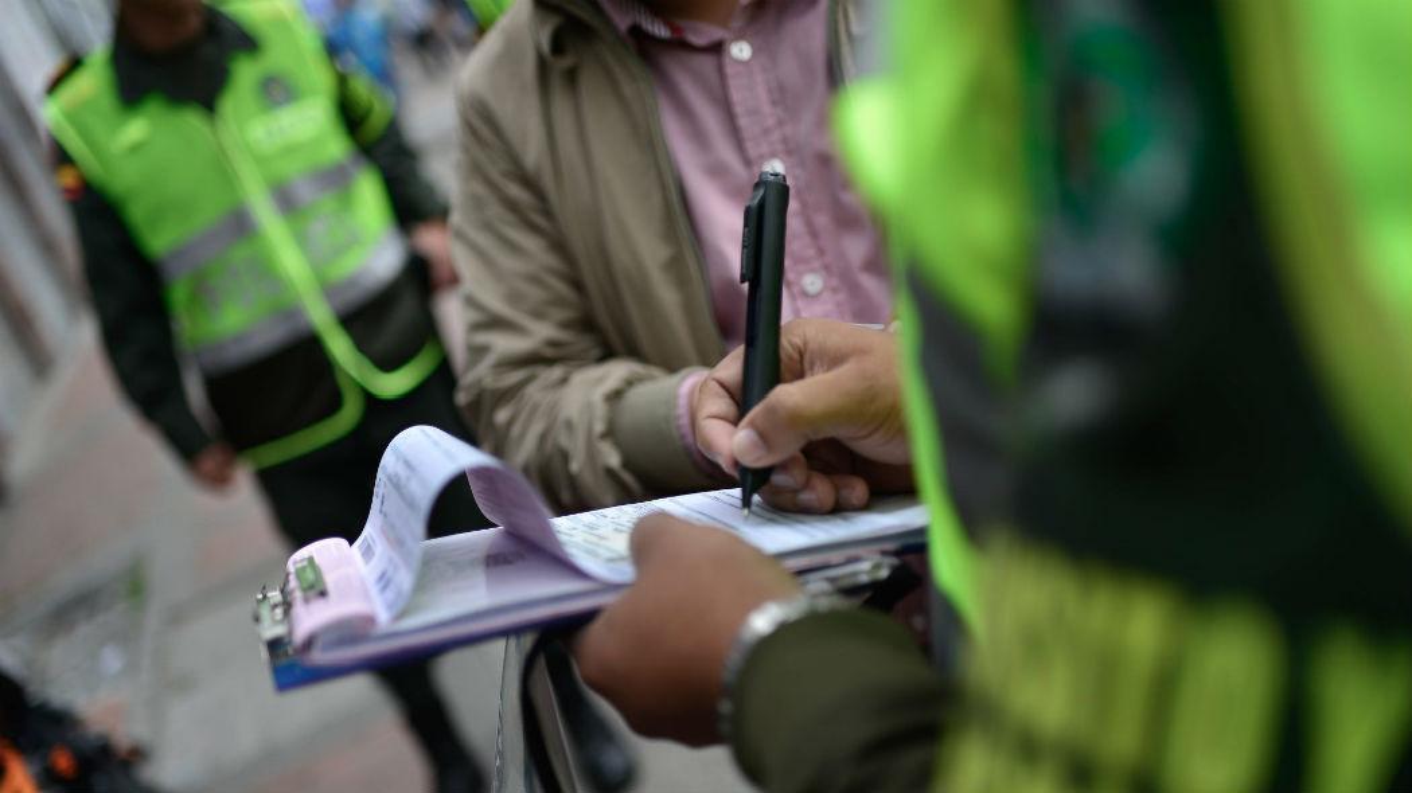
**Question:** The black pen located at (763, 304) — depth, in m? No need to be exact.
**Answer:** approximately 0.76 m

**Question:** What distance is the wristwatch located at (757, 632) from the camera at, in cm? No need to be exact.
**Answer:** approximately 56 cm

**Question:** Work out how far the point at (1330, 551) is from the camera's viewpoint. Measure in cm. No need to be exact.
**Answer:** approximately 45 cm

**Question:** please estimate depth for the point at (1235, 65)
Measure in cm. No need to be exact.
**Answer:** approximately 45 cm

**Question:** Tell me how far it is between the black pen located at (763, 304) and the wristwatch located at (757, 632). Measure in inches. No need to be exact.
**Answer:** approximately 9 in

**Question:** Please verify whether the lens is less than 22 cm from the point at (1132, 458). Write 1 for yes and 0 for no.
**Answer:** 0

